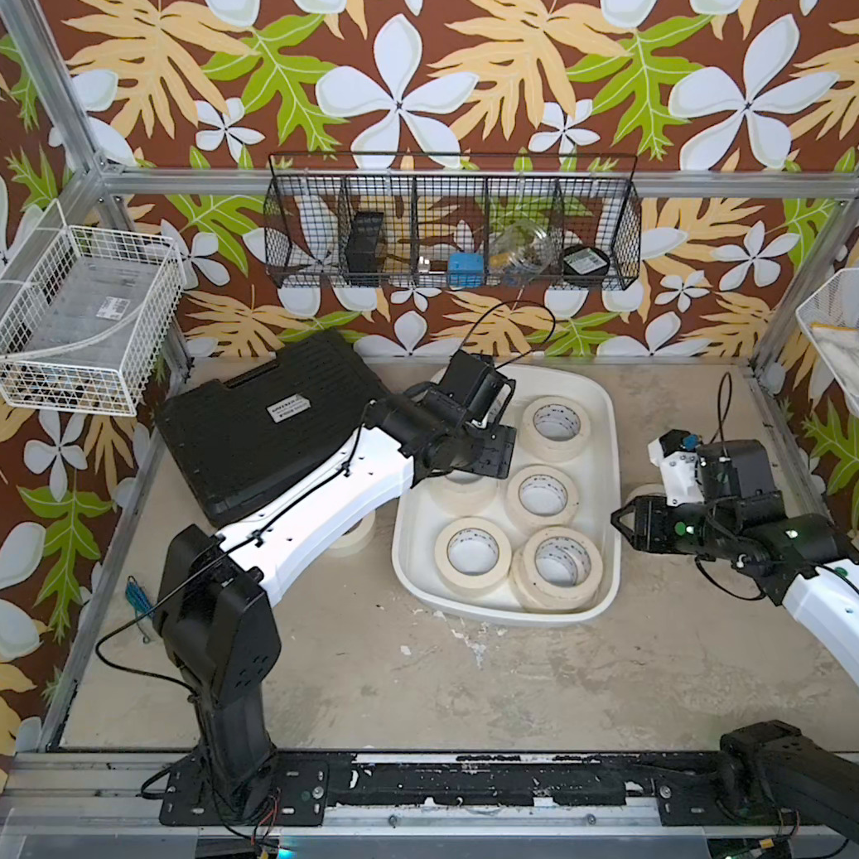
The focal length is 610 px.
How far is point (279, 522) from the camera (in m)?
0.495
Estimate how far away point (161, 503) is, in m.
1.040
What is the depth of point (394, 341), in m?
1.248
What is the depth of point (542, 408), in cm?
106.8
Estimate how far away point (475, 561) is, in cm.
94.9
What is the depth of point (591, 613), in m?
0.820
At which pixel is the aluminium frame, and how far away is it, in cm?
(158, 839), 72.1 cm
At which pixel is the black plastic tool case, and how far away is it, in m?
(302, 402), 1.068 m
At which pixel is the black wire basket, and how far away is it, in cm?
(572, 221), 100.4 cm
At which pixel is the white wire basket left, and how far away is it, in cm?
(84, 319), 80.2 cm
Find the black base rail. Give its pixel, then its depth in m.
(620, 789), 0.758 m
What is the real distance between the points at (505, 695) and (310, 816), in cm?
28.5
